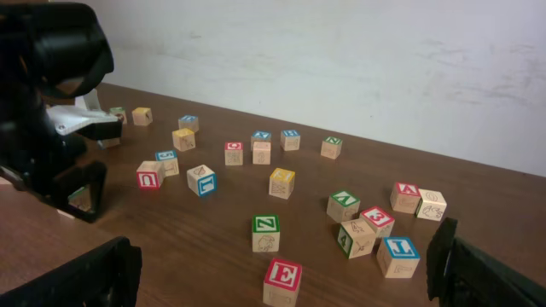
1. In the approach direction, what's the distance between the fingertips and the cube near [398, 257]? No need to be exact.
14 centimeters
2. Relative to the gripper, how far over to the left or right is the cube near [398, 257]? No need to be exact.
right 13 centimeters
